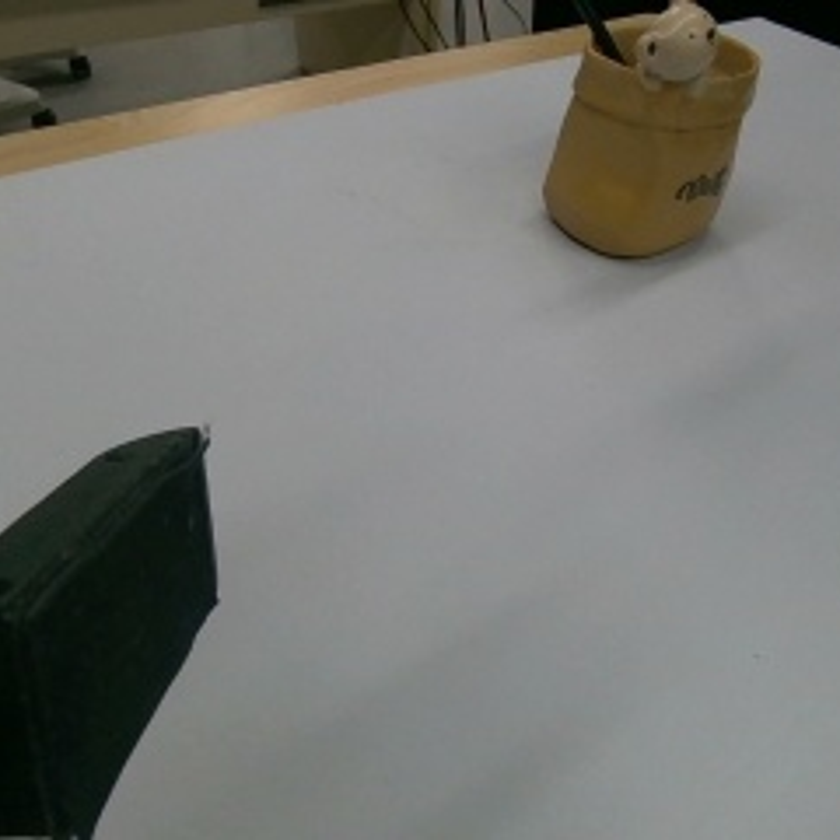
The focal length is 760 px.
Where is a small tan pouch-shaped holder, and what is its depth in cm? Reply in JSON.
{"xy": [645, 141], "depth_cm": 30.3}
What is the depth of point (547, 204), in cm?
34.8
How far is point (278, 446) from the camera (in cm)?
24.6
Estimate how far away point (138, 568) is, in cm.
7.6
